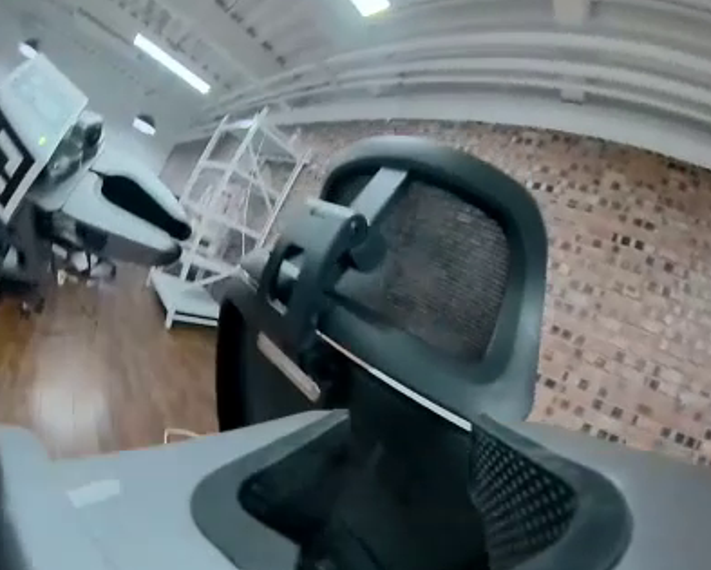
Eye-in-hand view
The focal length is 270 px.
[request] What depth would a depth sensor at the camera report for the spot at pixel (601, 299)? Reply in plain English.
[reply] It's 91.9cm away.
[request] Camera-to-spot at pixel (583, 350) range? Reply in plain English.
[reply] Estimated at 93.0cm.
[request] Say which is more distant from the camera: the spot at pixel (397, 89) or the spot at pixel (556, 295). Reply in plain English.
[reply] The farther one is the spot at pixel (397, 89).
[request] So how far away from us is the spot at pixel (612, 111) in this picture? Reply in plain English.
[reply] The depth is 97.8cm.
